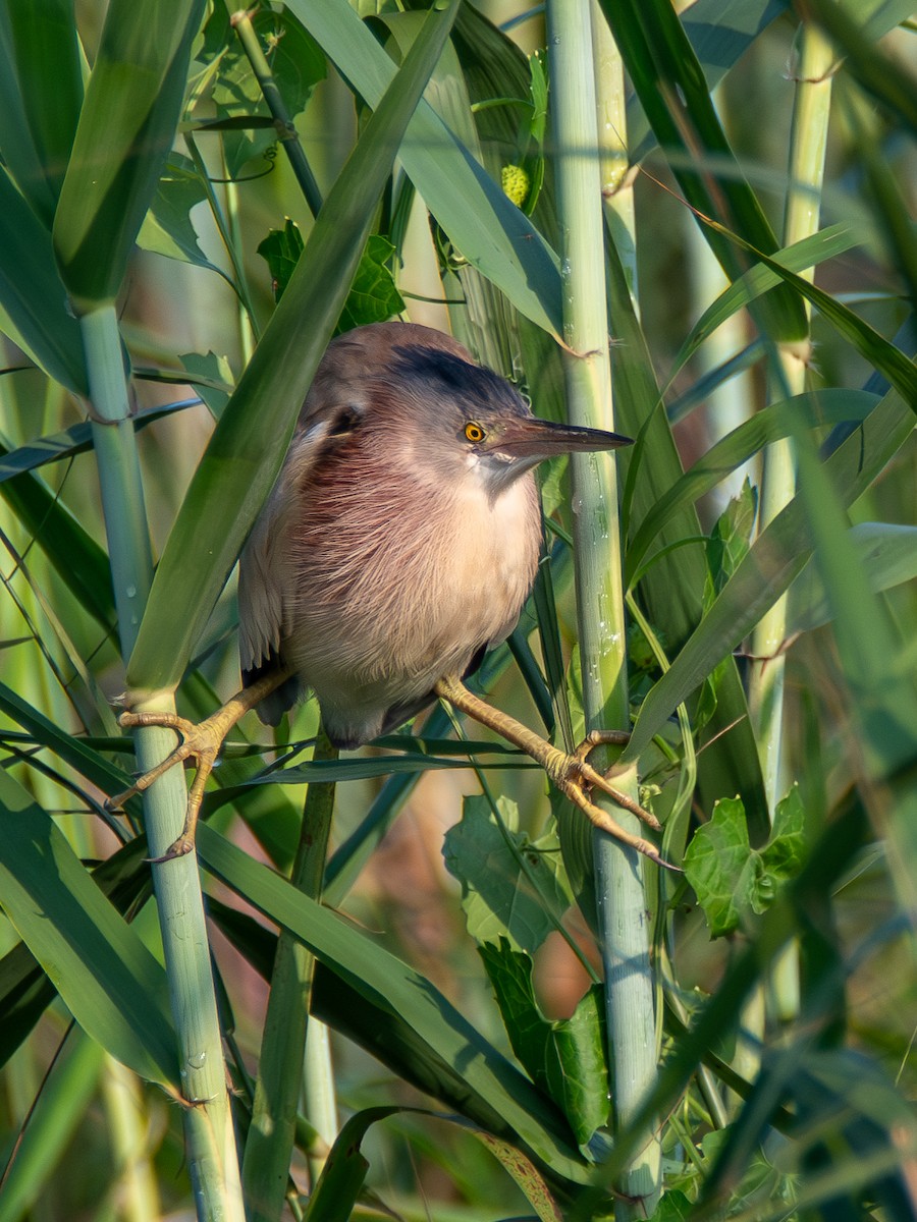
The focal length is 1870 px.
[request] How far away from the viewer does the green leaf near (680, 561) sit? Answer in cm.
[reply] 67.4
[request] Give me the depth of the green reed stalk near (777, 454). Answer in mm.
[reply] 686
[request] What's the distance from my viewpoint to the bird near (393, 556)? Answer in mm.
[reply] 764
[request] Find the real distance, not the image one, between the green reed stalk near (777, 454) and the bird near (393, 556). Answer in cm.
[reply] 16.7
